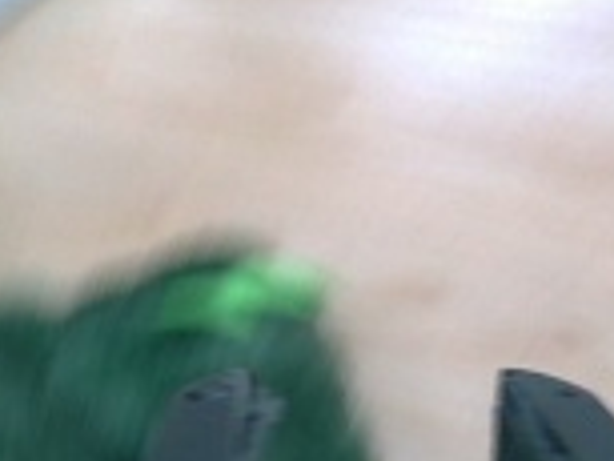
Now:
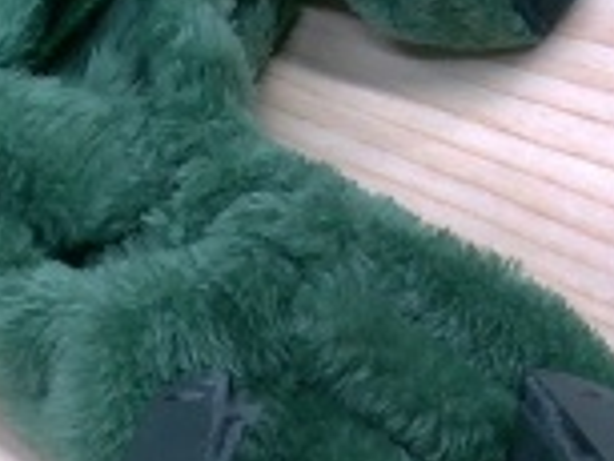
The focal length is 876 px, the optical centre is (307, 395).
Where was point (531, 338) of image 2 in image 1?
moved
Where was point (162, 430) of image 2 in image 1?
on the gripper
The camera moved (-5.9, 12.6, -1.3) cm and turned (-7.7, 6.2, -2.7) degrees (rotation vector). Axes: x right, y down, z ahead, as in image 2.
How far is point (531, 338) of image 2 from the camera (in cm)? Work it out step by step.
Same point in image 1: it moved, so can't triangulate
Estimated depth ≈ 9.8 cm
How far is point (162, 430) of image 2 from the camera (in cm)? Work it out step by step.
Same point in image 1: it moves with the camera, so can't triangulate
Estimated depth ≈ 8.3 cm
